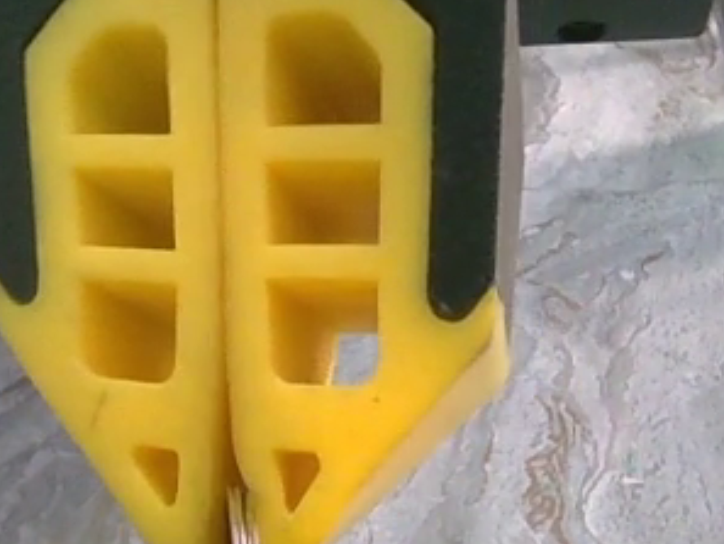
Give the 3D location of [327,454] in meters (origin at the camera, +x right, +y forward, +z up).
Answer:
(-0.003, 0.091, -0.017)

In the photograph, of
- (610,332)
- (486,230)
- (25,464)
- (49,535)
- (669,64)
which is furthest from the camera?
(669,64)

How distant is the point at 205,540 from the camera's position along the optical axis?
3.66 inches

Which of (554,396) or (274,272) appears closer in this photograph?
(274,272)

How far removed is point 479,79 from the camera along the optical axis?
8.5 cm

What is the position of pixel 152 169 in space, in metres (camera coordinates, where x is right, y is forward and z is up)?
(-0.020, 0.091, 0.010)

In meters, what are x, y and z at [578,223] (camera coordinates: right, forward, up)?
(0.084, 0.393, 0.019)

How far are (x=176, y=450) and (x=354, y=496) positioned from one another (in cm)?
1.8

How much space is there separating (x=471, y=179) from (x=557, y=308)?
11.09 inches

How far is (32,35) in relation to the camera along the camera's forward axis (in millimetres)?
92

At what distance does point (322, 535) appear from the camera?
0.092 metres

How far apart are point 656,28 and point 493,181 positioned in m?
0.064

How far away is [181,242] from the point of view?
91mm

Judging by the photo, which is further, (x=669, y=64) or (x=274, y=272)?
(x=669, y=64)

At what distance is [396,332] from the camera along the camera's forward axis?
0.289 feet

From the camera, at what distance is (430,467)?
0.312 metres

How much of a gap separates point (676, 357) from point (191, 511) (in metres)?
0.276

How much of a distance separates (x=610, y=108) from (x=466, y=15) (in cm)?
38.1

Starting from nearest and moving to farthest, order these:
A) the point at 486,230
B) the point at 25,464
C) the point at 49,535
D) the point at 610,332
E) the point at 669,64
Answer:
the point at 486,230 → the point at 49,535 → the point at 25,464 → the point at 610,332 → the point at 669,64

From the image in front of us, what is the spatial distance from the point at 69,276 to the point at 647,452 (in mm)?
256

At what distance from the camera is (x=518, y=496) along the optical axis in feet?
0.997

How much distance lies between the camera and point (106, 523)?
302 millimetres
